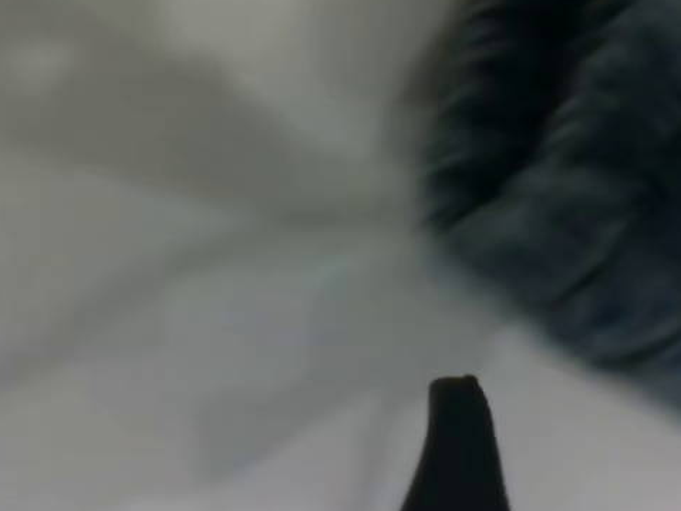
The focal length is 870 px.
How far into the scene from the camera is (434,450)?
0.104 metres

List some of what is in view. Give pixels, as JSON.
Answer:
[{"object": "waistband", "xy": [604, 147]}]

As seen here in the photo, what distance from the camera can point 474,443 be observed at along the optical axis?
10.5 cm

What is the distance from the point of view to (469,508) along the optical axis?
9.2cm

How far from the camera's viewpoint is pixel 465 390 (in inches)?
4.75

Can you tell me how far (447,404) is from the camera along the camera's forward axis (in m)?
0.115
